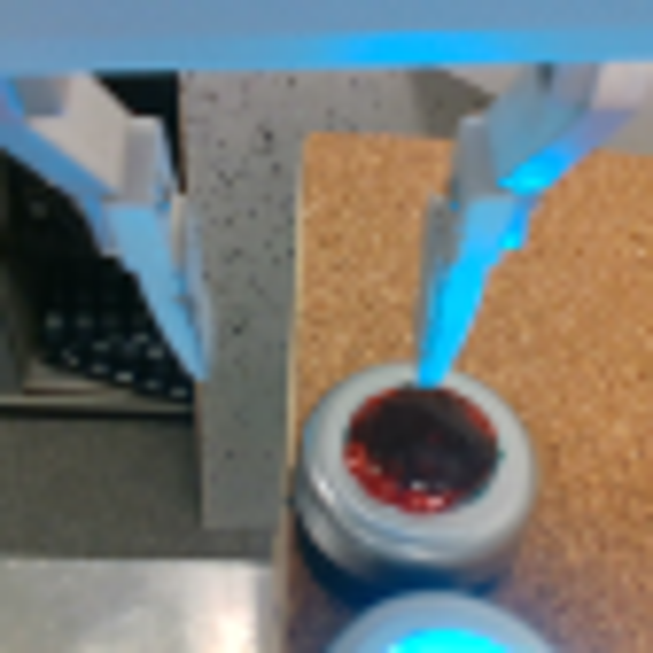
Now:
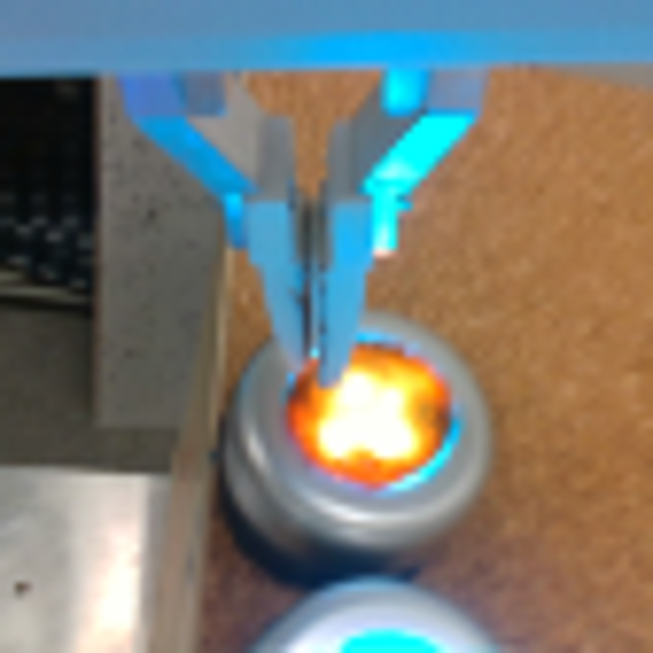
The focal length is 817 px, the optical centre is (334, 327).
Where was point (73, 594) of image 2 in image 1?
out of view
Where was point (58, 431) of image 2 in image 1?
[167, 536]
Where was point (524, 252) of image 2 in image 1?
[567, 307]
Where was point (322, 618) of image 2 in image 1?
[385, 620]
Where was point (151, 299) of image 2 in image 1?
[247, 400]
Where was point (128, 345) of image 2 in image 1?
[228, 447]
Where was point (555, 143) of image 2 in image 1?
[592, 208]
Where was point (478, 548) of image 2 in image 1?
[538, 573]
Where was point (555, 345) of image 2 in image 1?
[602, 388]
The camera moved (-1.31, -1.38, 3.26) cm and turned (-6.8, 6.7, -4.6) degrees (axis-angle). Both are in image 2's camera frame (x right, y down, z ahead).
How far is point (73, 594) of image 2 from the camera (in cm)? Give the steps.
Same point in image 1: out of view, so can't triangulate
Depth by eye: about 62.1 cm
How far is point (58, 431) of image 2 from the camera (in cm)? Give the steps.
Same point in image 1: (167, 536)
Lens distortion: small
Without the rotation = (167, 536) rotated by (6.8, -6.7, 4.6) degrees = (57, 422)
Parallax in y = 422 - 431 = -9 px, too small to triangulate
Depth by eye: about 166.2 cm
